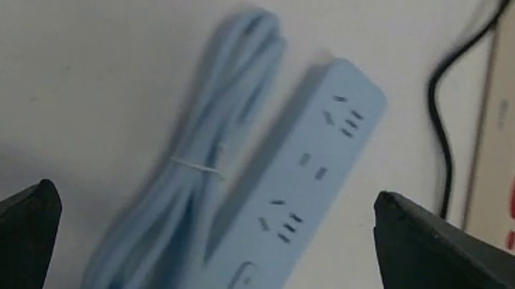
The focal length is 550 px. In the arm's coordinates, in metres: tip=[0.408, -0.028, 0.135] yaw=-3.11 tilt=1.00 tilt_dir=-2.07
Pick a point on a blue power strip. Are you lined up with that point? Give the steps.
Blue power strip: pixel (294, 189)
Going straight down, the gripper lands at: (55, 158)
Gap right in the image: about 0.117 m
Gap up in the image: about -0.020 m
Image right, in the arm's axes = (cos(yaw), sin(yaw)) = (cos(-3.11), sin(-3.11)) = (-1.000, -0.032)
Image up, in the arm's axes = (-sin(yaw), cos(yaw)) = (0.032, -1.000)
Move = gap right * image right + gap up * image up = 0.117 * (-1.000, -0.032) + (-0.020) * (0.032, -1.000) = (-0.118, 0.016) m
Goal = tip + move = (0.408, -0.028) + (-0.118, 0.016) = (0.290, -0.012) m
Distance to move = sqrt((-0.118)^2 + 0.016^2) = 0.119 m
Lined up (within 0.02 m)? 0.119 >= 0.02, so no
